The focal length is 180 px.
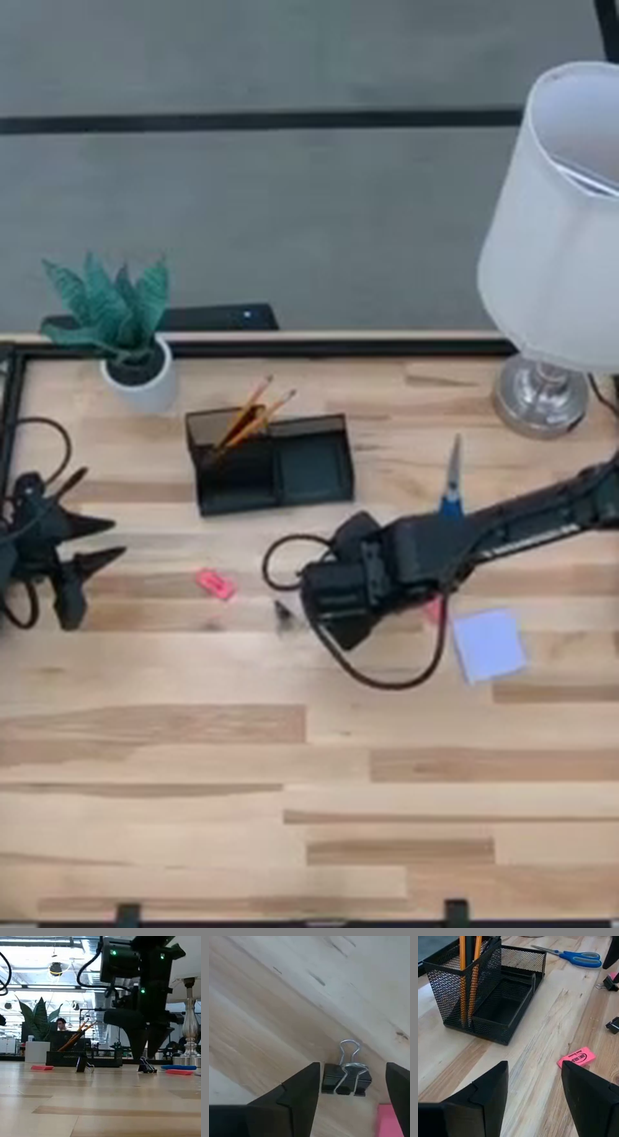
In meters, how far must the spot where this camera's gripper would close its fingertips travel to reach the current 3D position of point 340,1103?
0.043

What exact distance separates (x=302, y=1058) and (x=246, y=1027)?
0.045 metres

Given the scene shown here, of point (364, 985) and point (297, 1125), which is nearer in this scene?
point (297, 1125)

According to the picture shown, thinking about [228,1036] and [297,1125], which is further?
[228,1036]

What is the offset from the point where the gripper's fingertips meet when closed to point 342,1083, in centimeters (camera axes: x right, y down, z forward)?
(-0.4, 1.3, 1.5)

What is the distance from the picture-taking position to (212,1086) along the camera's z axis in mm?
136

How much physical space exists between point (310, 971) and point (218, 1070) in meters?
0.095

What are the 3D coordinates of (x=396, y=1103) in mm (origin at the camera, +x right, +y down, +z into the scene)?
(44, 34, 85)

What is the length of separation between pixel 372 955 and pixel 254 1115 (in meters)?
0.132

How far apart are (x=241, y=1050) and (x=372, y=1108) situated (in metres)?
0.107

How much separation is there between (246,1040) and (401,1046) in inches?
4.54

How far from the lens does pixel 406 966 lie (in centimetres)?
13.0

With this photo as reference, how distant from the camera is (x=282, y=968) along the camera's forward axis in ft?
0.431

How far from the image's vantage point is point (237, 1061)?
0.135 meters

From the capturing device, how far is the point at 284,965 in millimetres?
131

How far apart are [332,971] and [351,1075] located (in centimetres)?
7.6

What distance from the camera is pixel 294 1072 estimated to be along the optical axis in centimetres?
13.5

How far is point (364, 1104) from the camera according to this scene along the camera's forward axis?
135 millimetres

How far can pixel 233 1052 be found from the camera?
135 mm

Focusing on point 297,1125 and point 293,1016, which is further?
point 293,1016

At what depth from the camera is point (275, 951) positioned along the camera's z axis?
13.1cm

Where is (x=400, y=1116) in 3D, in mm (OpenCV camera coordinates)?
(44, 39, 82)

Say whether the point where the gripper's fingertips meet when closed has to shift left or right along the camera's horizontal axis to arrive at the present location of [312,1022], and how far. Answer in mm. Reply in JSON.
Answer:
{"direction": "left", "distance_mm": 24}

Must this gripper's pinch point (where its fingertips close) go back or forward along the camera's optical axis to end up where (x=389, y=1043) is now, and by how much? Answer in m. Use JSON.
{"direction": "forward", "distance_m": 0.026}

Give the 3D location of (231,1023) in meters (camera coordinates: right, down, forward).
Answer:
(-0.053, -0.009, 0.134)
